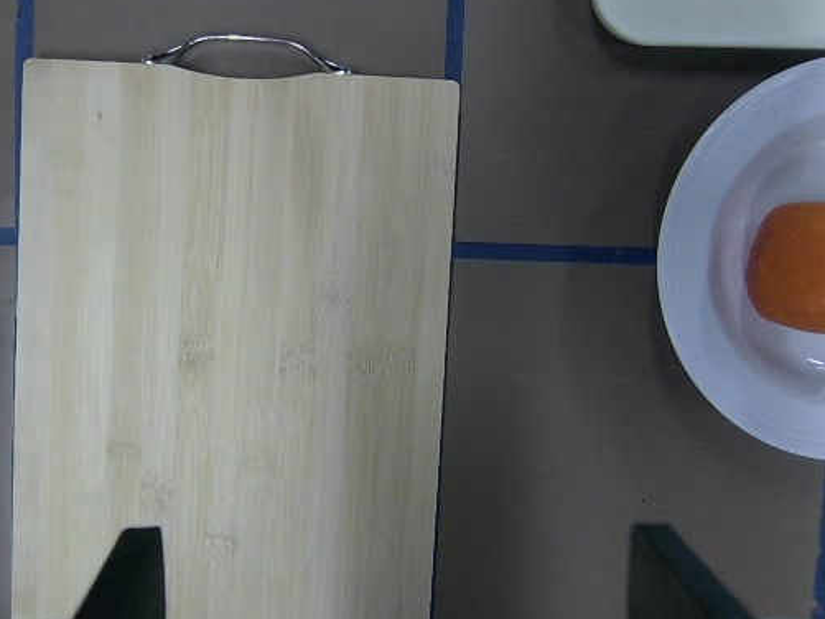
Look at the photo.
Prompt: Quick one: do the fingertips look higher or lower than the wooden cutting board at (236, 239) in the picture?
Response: lower

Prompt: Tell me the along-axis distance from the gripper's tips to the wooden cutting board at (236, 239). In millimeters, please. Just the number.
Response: 276

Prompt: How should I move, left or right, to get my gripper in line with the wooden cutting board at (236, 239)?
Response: left

